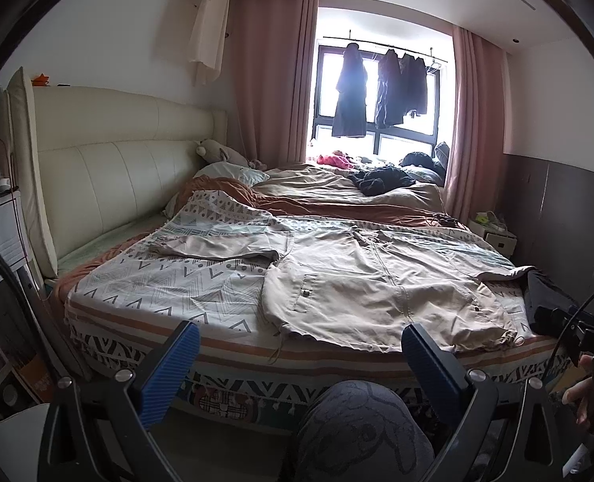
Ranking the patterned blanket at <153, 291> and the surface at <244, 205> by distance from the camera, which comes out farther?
The surface at <244, 205>.
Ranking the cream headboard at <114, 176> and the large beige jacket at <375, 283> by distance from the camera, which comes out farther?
The cream headboard.
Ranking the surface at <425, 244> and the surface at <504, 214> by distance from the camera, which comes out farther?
The surface at <504, 214>.
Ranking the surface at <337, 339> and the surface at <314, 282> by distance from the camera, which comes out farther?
The surface at <314, 282>.
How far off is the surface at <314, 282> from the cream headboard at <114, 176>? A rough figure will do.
It's about 36 inches.
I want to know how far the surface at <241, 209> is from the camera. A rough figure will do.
Approximately 44 inches.
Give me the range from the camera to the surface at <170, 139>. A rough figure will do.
Around 50 inches.
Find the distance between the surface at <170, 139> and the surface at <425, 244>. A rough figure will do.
It's about 60 inches.
